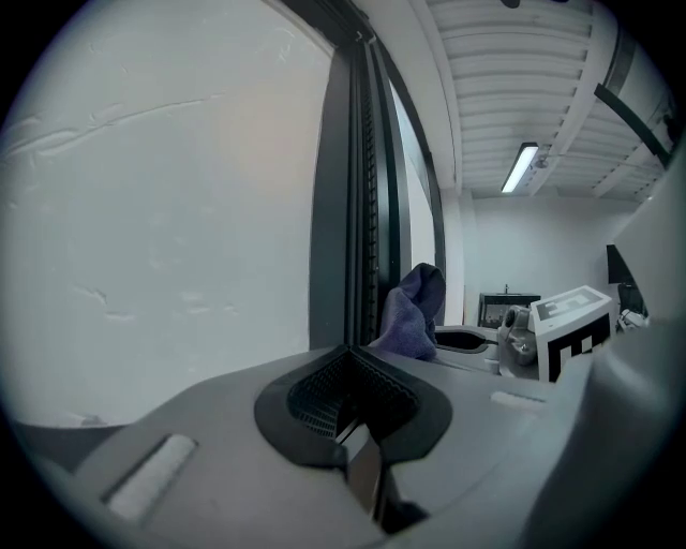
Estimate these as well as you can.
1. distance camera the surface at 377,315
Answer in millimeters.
155 millimeters
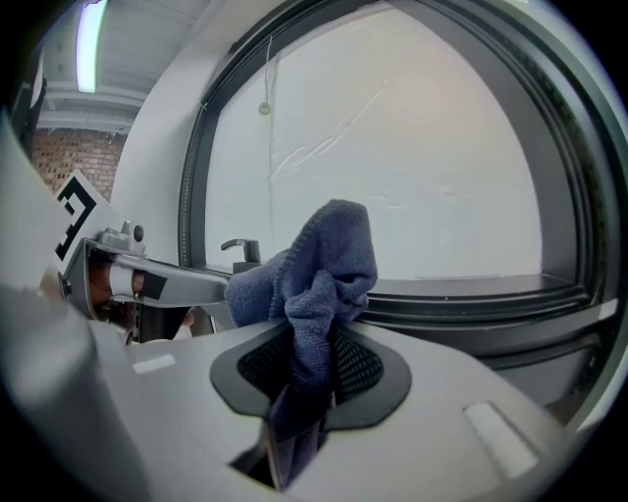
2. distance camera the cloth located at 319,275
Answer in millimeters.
92 millimeters
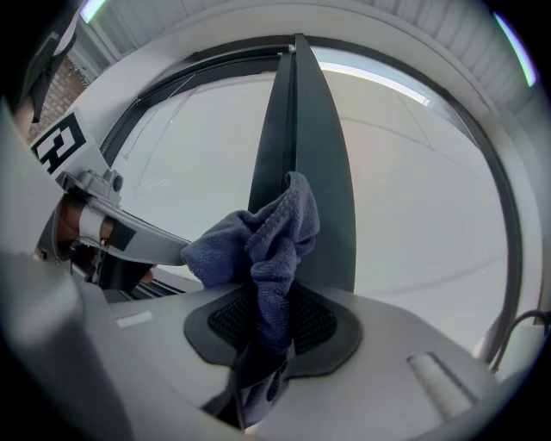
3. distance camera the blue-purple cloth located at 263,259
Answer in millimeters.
91 millimeters
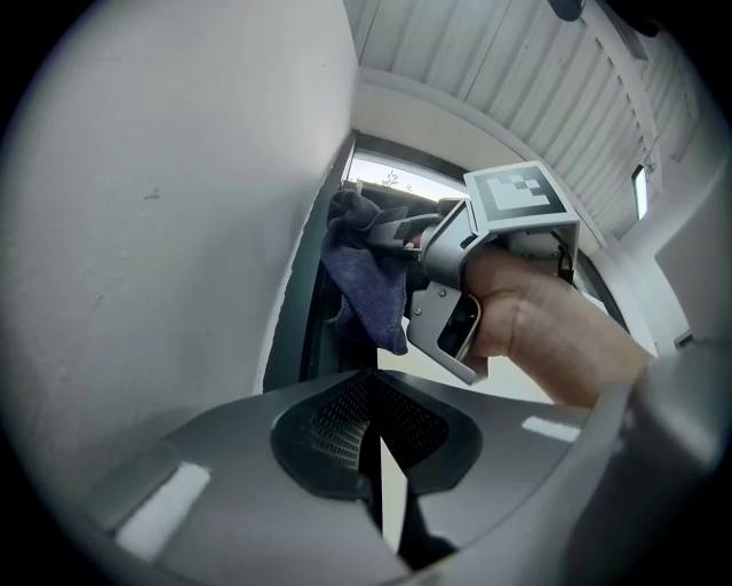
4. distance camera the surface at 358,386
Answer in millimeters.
89 millimeters
